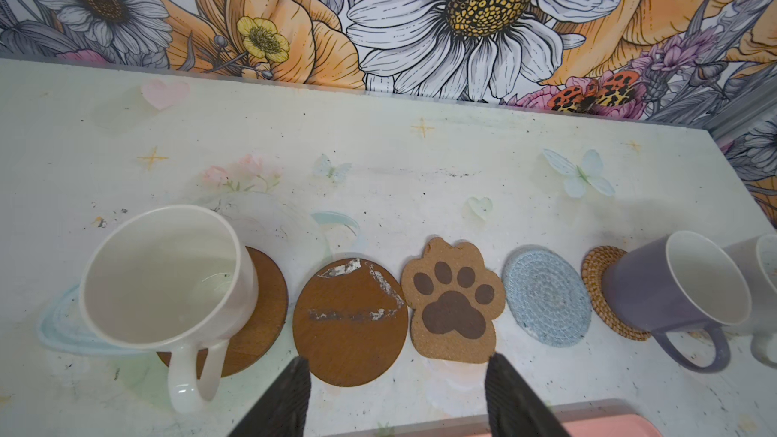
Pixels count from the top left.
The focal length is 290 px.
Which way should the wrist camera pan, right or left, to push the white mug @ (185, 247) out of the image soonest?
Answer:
Right.
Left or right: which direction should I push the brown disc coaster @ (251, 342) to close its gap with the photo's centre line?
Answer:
Right.
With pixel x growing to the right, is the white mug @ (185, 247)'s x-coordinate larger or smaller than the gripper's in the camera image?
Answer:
Smaller.
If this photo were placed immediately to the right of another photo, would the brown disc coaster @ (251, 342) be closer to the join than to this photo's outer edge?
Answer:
Yes.
